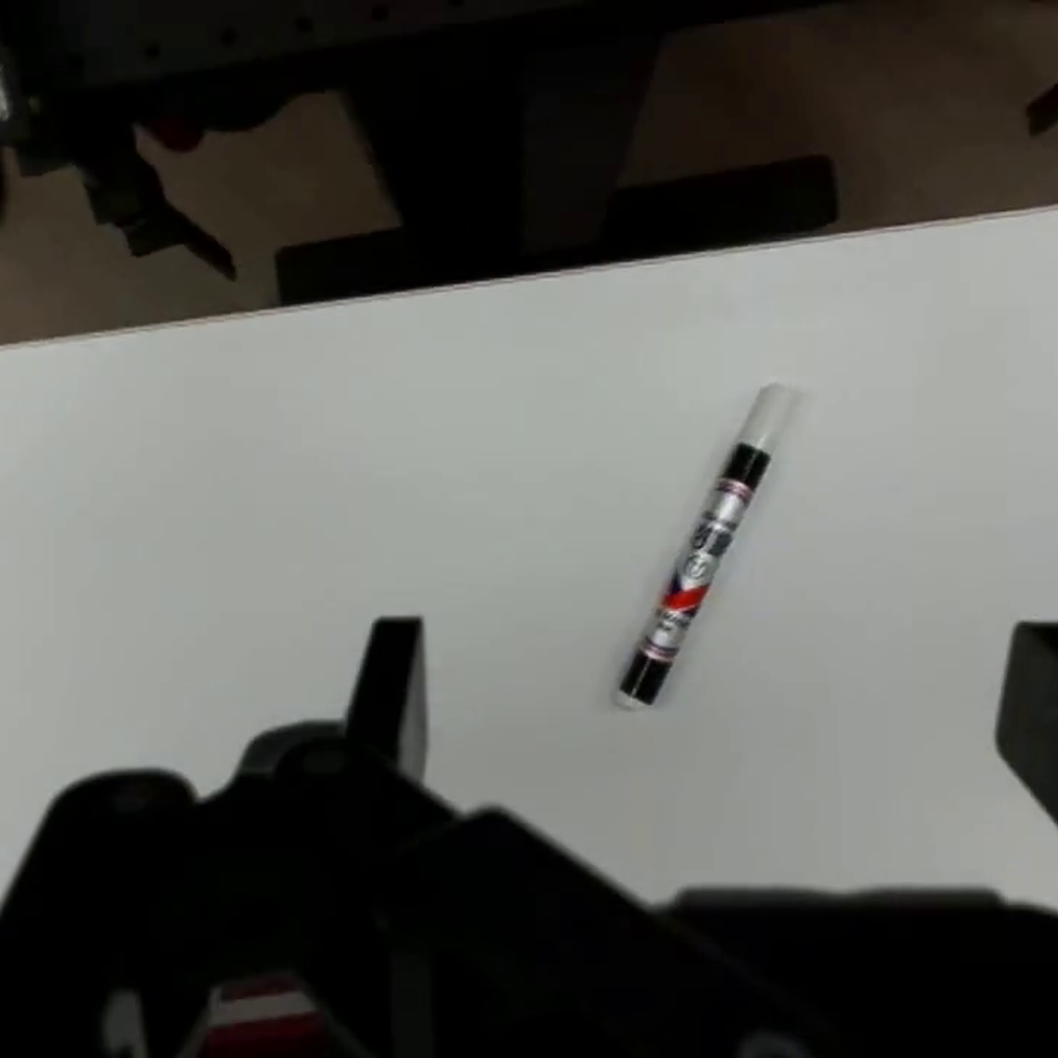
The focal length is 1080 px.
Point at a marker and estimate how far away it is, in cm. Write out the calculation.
Pixel: (751, 457)
Edges: (630, 707), (785, 387)
Span in the image = sqrt((785 - 630)^2 + (707 - 387)^2) = 356 px
Real span: about 14.9 cm
Depth = focal length * real span / span in the image = 1080 * 14.9 / 356 = 45.2 cm
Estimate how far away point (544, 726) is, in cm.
46.9
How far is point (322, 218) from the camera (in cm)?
119.3
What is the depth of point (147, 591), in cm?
46.7
